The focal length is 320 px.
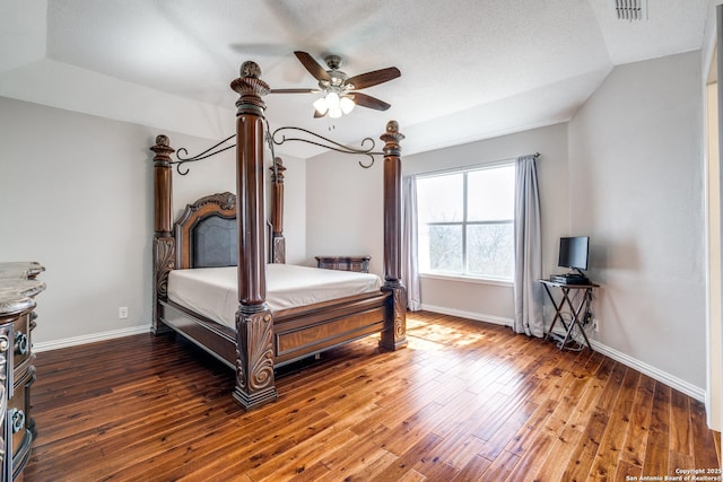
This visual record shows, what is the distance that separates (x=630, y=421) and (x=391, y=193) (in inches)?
100

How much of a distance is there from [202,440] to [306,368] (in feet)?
3.62

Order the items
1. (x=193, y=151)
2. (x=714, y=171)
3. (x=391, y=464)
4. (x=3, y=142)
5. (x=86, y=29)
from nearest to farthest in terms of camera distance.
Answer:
(x=391, y=464)
(x=714, y=171)
(x=86, y=29)
(x=3, y=142)
(x=193, y=151)

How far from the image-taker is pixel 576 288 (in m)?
3.18

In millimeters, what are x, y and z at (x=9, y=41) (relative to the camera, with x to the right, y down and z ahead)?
(-2785, -1582, 2521)

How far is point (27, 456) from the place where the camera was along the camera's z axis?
1478mm

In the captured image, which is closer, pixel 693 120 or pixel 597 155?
pixel 693 120

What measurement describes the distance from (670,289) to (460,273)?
2359 millimetres

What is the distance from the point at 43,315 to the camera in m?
3.25

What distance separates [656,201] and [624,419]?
1.73 m

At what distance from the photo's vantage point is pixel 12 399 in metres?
1.30

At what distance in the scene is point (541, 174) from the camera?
388cm

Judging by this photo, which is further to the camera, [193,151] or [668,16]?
[193,151]

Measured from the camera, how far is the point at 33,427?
185 cm

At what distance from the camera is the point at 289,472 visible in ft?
5.24

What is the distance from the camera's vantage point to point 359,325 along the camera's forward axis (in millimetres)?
3037

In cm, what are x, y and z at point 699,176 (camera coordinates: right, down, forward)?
(241, -46, 227)

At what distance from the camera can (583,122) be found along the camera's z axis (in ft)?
11.3

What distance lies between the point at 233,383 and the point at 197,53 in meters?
2.83

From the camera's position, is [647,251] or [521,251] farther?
[521,251]

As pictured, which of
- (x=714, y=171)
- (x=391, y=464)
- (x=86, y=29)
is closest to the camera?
(x=391, y=464)

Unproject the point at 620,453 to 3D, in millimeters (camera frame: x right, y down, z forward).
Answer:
(1408, 1153, 1730)

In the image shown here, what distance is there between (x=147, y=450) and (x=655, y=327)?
12.3ft
